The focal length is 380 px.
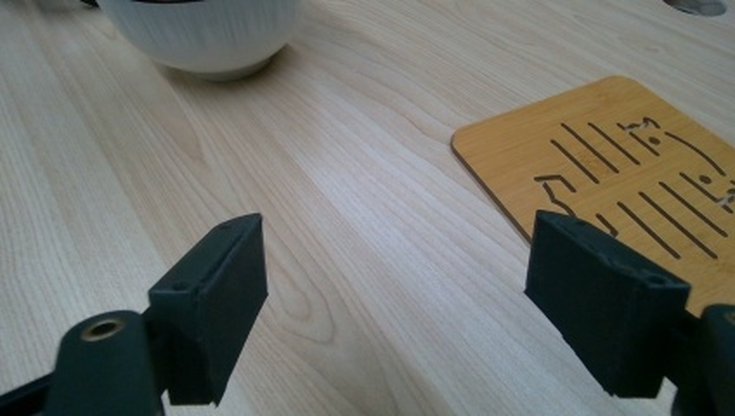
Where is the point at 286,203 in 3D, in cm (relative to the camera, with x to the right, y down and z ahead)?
(-3.8, -0.2, 18.2)

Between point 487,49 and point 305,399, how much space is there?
245 mm

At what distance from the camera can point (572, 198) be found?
0.606 feet

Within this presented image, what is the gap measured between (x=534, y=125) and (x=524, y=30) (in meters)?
0.109

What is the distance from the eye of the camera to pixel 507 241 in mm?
172

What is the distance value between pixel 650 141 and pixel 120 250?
276 millimetres

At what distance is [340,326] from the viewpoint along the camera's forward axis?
14.8 cm

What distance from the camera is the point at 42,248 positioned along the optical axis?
0.539 ft

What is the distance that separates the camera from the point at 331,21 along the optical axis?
27.8cm

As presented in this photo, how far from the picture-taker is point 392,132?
21.1 cm

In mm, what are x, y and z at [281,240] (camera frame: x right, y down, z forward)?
(-38, 15, 170)

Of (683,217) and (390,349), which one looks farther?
(683,217)

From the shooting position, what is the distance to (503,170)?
194mm

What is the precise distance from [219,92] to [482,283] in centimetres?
18.5

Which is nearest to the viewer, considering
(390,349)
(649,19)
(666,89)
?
(390,349)

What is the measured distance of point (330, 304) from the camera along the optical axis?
15.3cm

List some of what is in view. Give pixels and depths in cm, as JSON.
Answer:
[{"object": "bowl", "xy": [200, 33], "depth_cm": 18.0}, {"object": "coaster", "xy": [624, 174], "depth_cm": 19.4}]

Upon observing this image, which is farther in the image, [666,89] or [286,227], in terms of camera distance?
[666,89]
